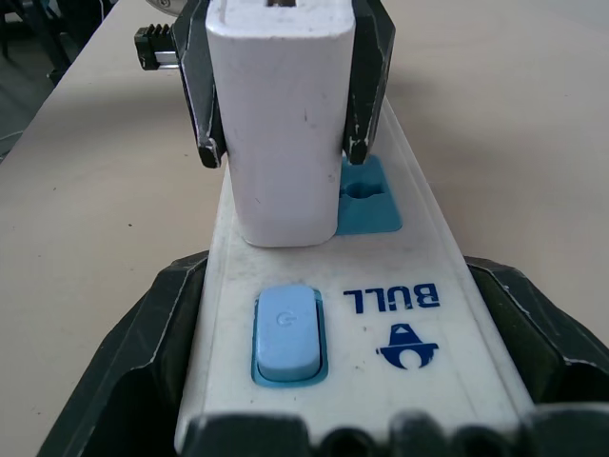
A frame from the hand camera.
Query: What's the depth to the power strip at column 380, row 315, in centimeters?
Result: 7.3cm
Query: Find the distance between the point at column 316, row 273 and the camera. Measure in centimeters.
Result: 8.0cm
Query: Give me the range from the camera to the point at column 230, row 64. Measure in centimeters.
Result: 6.1cm
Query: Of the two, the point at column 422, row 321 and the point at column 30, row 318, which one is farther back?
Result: The point at column 30, row 318
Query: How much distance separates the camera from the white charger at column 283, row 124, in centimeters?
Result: 6.7cm
